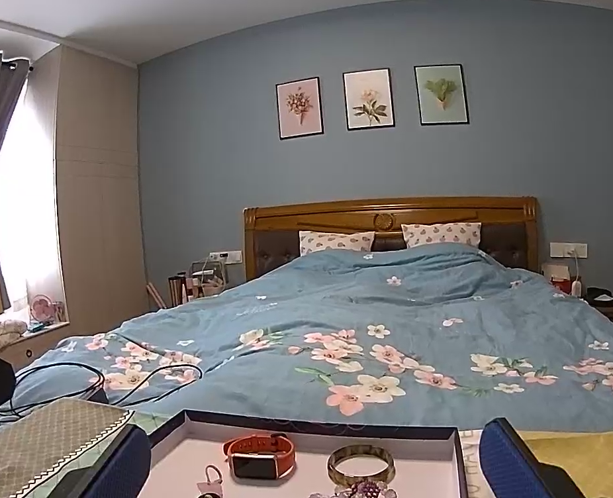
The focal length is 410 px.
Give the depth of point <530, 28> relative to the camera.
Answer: Approximately 2.045 meters.
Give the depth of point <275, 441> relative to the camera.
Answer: Approximately 0.373 meters.
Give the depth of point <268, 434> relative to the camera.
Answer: Approximately 0.386 meters.
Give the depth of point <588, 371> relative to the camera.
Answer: Approximately 0.686 meters.
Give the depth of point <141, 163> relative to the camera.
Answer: Approximately 2.996 meters.
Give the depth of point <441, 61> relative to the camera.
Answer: Approximately 2.256 meters.
